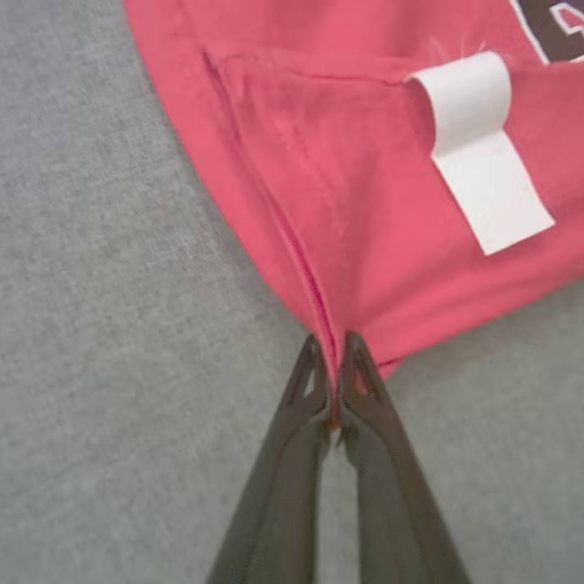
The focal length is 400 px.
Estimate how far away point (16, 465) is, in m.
0.102
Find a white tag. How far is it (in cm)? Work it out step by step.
Position in the image: (485, 161)
Opposite edges: (454, 61), (510, 245)
Span in pixels = sqrt((510 - 454)^2 + (245 - 61)^2) = 192 px
Physical span ≈ 5.4 cm
Depth = focal length * physical span / span in pixels = 400 * 5.4 / 192 = 11.2 cm
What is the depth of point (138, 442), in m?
0.109
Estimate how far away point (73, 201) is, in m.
0.112
